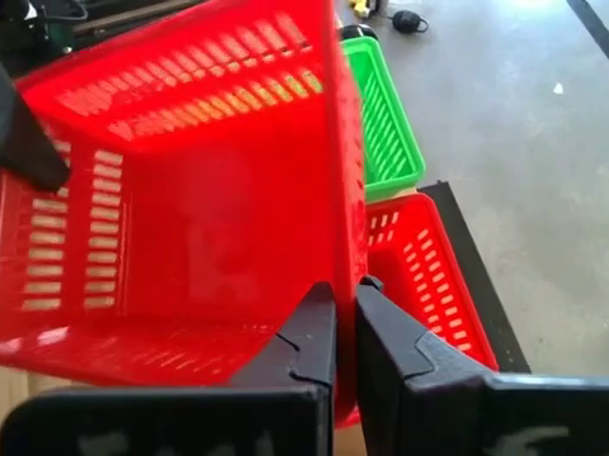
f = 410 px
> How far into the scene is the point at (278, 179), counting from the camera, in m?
Close to 0.208 m.
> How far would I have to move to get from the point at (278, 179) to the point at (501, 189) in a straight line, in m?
Best guess: 1.474 m.
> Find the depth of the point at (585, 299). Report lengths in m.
The point at (585, 299) sits about 1.341 m away.
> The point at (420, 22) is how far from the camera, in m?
1.747 m, roughly.
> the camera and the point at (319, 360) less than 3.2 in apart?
yep
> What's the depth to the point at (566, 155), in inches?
Close to 60.6 in.
